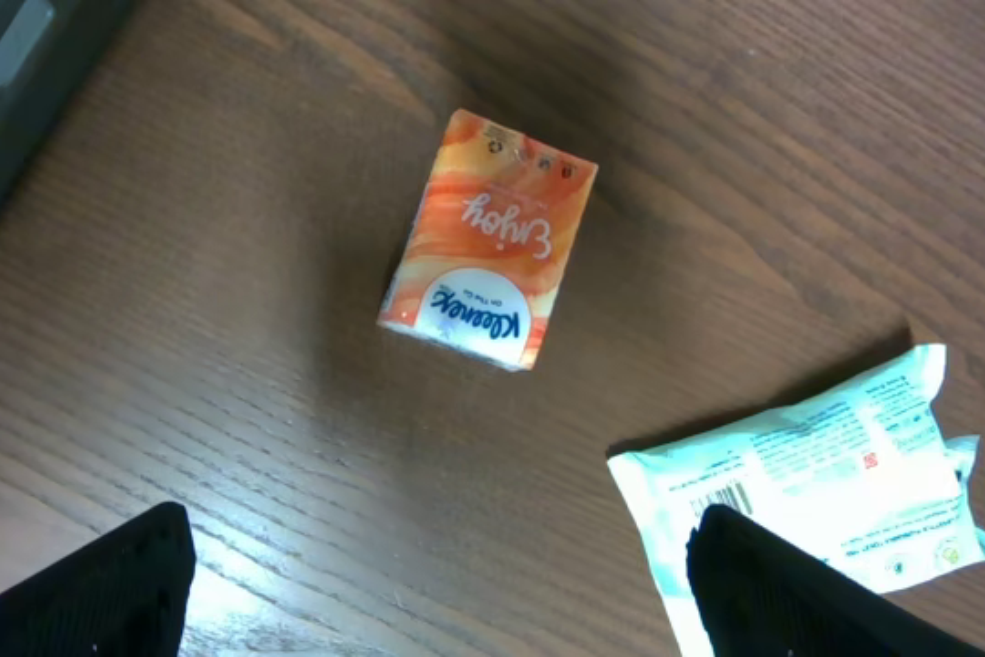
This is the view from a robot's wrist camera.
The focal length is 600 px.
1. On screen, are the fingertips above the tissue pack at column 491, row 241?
no
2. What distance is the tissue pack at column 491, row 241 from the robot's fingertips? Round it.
roughly 12 cm
